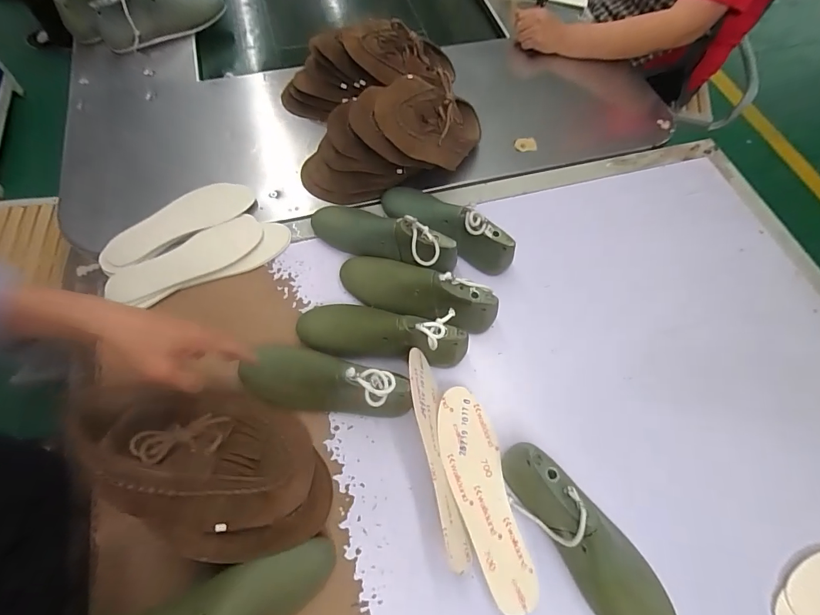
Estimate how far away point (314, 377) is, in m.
0.51
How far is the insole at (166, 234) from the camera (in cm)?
68.0
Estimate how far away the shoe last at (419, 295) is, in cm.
61.2
